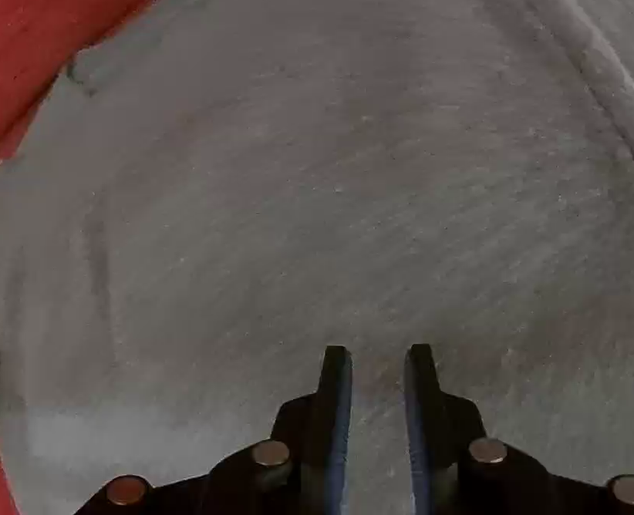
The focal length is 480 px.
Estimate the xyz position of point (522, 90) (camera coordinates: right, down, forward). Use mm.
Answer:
(63, -52, 131)

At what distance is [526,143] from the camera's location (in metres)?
0.130

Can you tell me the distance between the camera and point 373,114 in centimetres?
15.6

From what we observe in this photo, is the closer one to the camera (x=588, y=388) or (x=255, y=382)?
(x=588, y=388)

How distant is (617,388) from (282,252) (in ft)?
0.391

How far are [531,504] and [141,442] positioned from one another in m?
0.185

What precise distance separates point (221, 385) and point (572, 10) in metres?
0.182

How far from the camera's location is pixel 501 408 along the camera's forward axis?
12.8 cm

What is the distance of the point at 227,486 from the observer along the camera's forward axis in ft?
0.239

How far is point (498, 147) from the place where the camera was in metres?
0.134

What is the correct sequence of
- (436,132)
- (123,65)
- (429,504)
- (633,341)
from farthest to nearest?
(123,65) → (436,132) → (633,341) → (429,504)

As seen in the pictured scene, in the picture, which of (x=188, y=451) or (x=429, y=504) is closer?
(x=429, y=504)

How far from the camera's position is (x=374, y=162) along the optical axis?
0.506 ft

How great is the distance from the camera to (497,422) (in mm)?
128

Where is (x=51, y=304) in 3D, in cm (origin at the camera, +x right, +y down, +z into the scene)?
(-15.6, 2.8, 24.5)

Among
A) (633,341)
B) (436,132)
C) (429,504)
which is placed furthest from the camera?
(436,132)

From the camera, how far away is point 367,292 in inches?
5.97

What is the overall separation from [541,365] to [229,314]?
0.112 metres

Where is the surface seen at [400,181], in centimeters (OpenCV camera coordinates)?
(2.7, -2.4, 14.9)

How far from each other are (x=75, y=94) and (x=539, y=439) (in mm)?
313

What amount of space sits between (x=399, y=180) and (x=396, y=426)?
0.261 feet

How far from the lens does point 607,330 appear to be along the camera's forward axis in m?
0.114

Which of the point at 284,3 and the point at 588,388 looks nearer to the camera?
the point at 588,388
